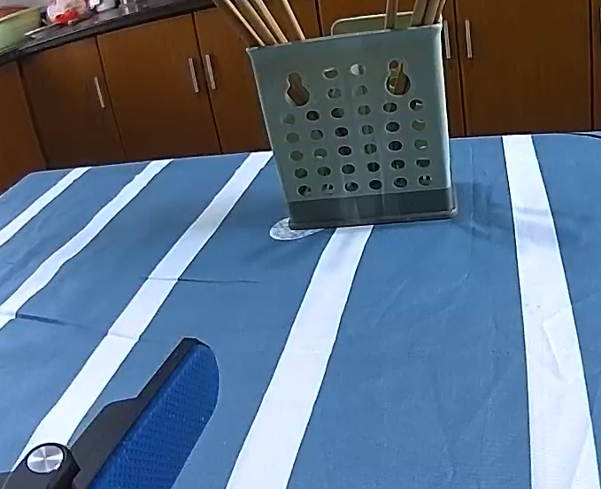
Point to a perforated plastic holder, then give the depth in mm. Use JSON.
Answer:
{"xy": [355, 131], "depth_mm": 369}

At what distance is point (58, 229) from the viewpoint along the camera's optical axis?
0.518 meters

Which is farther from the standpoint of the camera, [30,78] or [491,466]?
[30,78]

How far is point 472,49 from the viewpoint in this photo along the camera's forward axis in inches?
53.59

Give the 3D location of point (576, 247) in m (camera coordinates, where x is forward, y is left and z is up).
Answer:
(0.318, -0.175, -0.005)

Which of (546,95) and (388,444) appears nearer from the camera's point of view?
(388,444)

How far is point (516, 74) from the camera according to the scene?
53.78 inches

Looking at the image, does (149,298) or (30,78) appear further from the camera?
(30,78)

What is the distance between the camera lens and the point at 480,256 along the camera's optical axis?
0.337m

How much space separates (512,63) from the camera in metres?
1.353

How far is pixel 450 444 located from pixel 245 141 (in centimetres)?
152.4

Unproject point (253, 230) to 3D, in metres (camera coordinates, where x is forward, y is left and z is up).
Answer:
(0.433, 0.037, 0.010)

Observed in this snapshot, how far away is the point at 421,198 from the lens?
38.7cm

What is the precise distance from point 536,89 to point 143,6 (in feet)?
4.245

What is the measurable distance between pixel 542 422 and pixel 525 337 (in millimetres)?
59

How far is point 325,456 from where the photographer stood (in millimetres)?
234

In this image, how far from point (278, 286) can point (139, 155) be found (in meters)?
1.566

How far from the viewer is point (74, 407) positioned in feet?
0.964
